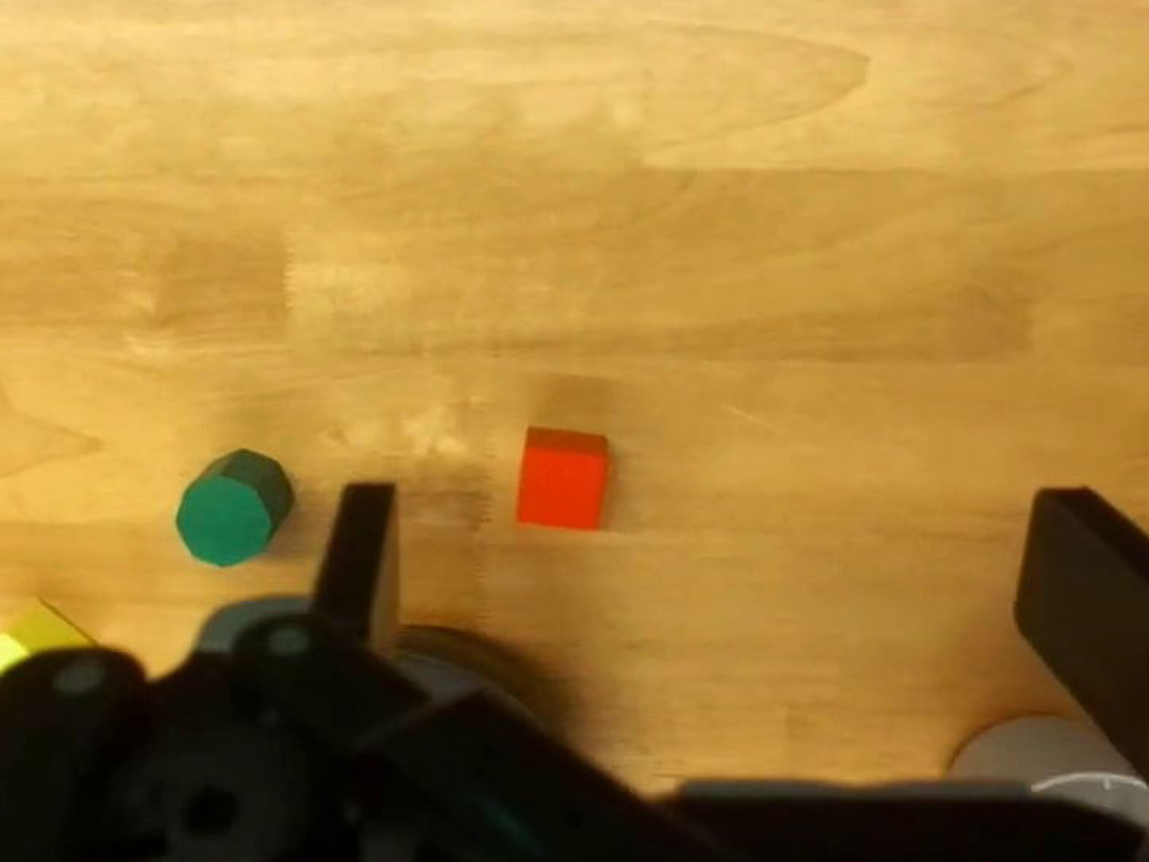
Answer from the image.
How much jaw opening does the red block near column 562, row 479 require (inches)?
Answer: 1.4 in
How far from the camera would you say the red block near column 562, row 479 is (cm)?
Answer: 45.8 cm
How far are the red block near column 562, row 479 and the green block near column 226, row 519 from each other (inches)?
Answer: 5.3 in
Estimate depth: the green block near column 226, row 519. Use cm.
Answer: 46.6 cm
